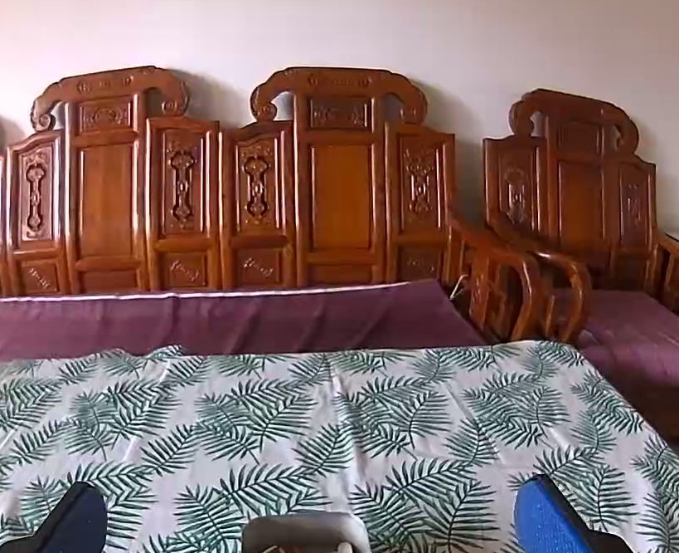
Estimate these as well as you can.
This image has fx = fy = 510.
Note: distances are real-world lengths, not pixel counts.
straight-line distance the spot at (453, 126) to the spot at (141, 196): 0.99 metres.
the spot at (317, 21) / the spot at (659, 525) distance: 1.49 metres.
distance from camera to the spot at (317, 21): 1.42 metres.
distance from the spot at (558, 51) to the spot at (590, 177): 0.44 metres.
